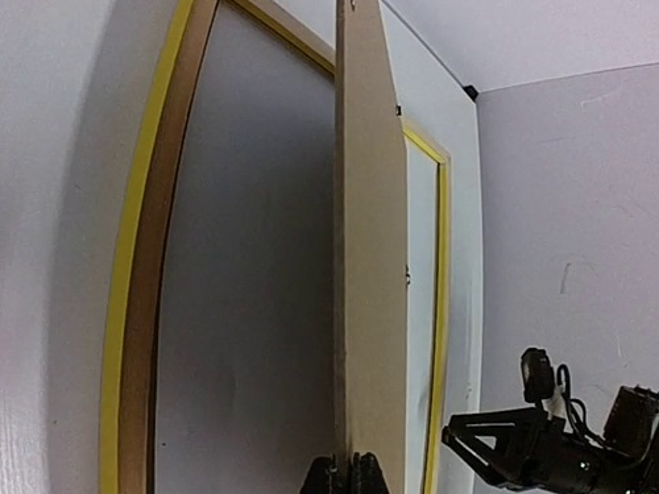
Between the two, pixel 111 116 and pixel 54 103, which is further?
pixel 111 116

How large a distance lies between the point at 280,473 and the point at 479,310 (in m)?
0.396

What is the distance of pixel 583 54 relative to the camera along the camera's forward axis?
520mm

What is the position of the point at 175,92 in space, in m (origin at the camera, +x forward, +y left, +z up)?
(0.211, 0.078, 0.078)

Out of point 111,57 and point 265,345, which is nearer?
point 111,57

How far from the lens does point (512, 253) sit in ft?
2.003

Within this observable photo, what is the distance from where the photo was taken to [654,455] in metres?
0.299

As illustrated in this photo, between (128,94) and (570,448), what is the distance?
43.0 centimetres

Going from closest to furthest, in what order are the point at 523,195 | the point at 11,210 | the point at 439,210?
the point at 11,210
the point at 439,210
the point at 523,195

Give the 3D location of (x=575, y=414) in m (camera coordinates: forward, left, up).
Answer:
(0.380, -0.243, -0.167)

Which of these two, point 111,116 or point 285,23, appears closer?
point 111,116

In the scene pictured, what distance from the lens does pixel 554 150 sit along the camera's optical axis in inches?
23.16

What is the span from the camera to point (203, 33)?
226 millimetres

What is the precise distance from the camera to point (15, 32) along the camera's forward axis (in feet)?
0.489

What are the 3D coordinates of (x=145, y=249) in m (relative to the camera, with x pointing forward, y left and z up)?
(0.195, 0.085, -0.001)

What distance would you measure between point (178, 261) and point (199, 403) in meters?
0.075

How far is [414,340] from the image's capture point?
40.5cm

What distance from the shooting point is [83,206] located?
17.9cm

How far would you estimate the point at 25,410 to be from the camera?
0.484 feet

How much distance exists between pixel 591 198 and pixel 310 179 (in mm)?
448

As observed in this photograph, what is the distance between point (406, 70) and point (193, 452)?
40.9 cm

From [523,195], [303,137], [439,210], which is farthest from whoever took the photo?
[523,195]

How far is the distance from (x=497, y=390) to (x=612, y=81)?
1.599 feet
